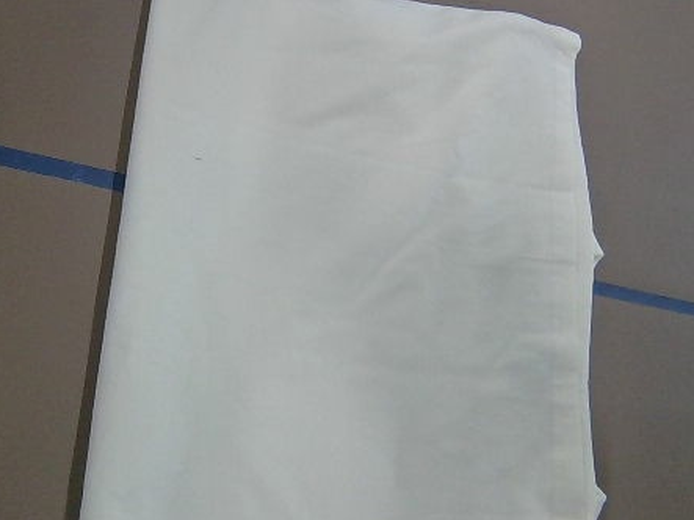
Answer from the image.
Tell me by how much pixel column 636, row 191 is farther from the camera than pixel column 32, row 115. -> 7.7 inches
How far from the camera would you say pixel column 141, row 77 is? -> 15.6 inches
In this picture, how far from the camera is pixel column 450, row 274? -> 18.4 inches
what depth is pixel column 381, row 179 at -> 18.0 inches
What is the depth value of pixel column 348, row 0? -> 18.5 inches
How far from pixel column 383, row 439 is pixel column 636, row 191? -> 11.3 inches
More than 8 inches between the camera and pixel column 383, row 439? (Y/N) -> Y
